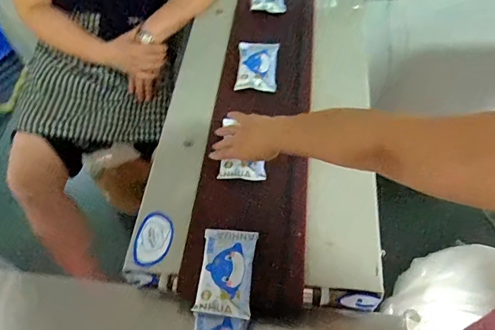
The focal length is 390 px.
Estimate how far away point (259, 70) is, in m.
0.816
